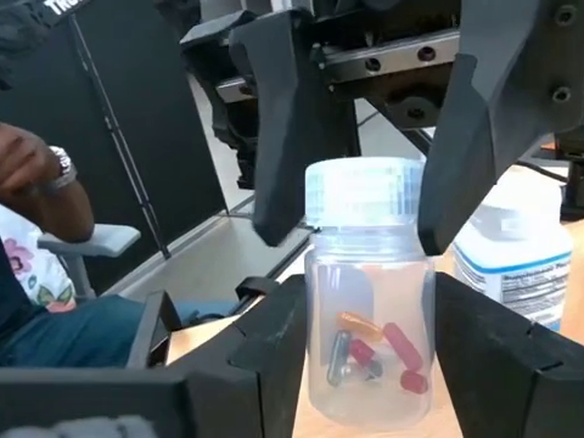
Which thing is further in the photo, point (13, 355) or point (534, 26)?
point (13, 355)

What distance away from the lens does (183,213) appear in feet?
8.069

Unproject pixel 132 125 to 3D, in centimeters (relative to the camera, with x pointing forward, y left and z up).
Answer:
(212.5, 82.8, 48.6)

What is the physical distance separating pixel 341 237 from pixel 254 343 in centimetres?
3.0

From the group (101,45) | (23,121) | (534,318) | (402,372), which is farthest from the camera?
(101,45)

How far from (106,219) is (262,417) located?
2.242m

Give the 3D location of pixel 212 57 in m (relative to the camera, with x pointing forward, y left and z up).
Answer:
(0.171, 0.034, 0.069)

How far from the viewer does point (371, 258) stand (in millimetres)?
82

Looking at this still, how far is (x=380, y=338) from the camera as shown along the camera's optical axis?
8.5 cm

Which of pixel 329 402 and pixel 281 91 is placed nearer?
pixel 329 402

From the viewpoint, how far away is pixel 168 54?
2.212m

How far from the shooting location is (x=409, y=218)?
8.4 cm

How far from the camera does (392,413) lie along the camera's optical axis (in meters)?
0.090

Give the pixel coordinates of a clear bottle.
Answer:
(370,303)

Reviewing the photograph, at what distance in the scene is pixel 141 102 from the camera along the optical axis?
214.3 cm

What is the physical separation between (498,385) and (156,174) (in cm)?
236.8

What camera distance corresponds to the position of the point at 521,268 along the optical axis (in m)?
0.167
